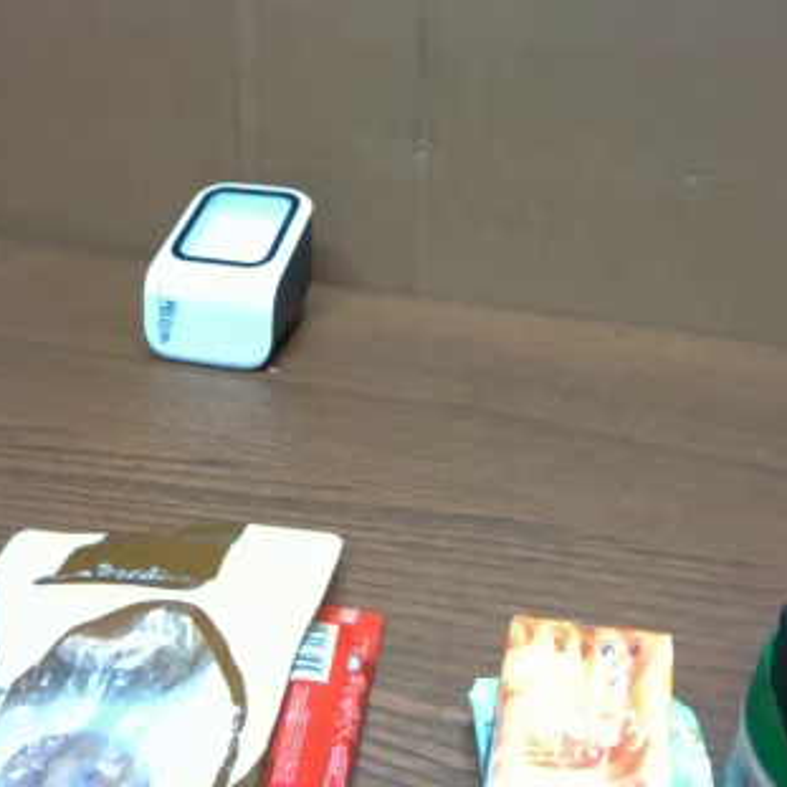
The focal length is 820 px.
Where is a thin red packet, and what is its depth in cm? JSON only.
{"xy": [332, 671], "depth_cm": 30.2}
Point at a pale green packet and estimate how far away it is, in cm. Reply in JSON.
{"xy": [687, 750], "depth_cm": 23.5}
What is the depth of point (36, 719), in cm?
27.2
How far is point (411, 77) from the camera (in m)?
0.59
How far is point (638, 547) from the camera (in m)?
0.39
